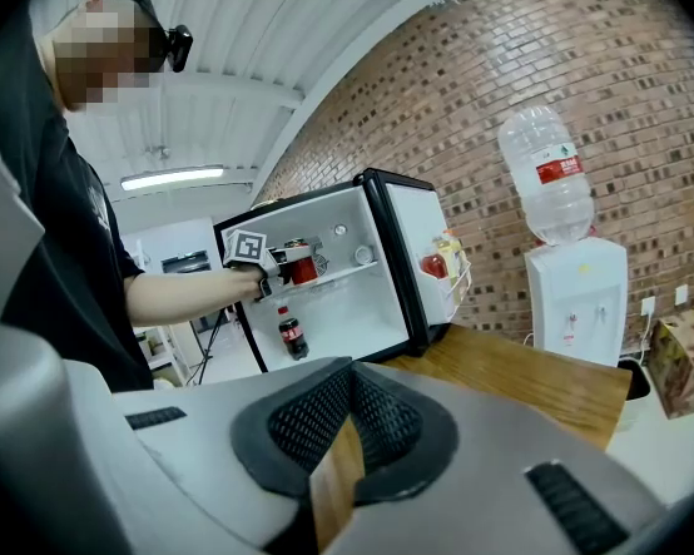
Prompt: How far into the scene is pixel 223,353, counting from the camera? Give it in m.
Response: 3.465 m.

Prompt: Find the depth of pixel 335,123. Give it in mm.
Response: 1325 mm.

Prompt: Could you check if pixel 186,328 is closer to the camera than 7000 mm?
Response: Yes.

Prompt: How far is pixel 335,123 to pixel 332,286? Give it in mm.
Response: 1481 mm.

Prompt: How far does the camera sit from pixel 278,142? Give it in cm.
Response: 197.7 cm.

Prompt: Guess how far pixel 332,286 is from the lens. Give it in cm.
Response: 69.3 cm.

